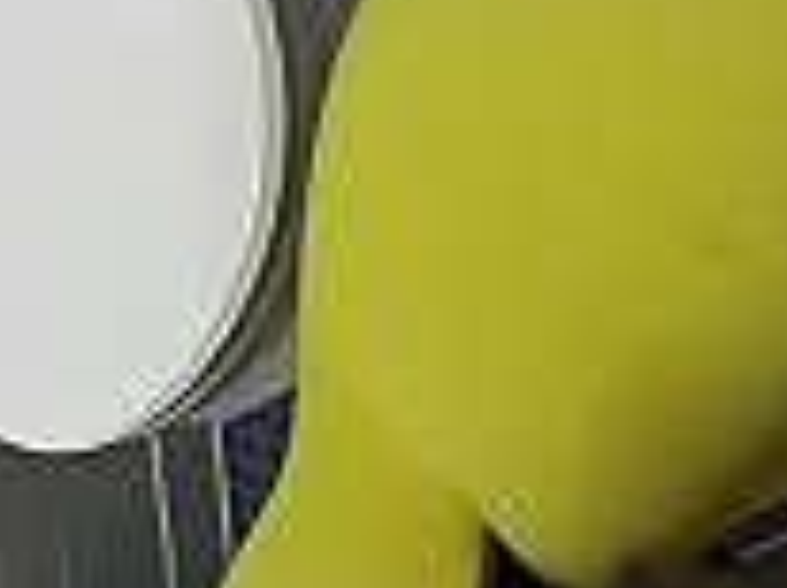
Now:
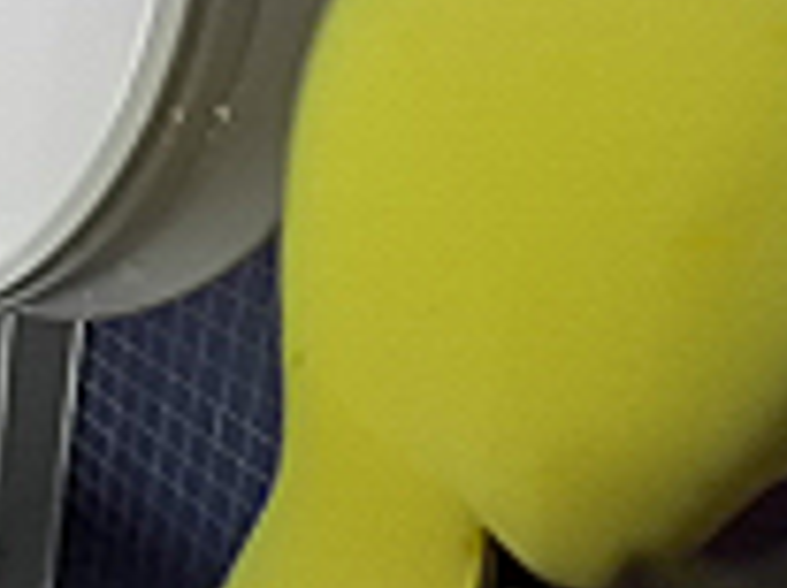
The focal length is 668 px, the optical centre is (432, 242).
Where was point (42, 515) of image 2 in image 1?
out of view
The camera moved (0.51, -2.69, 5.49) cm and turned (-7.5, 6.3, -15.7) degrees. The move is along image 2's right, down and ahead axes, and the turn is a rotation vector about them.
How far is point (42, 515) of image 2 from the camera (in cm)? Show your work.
Match in image 1: out of view, so can't triangulate
Depth ≈ 110.9 cm
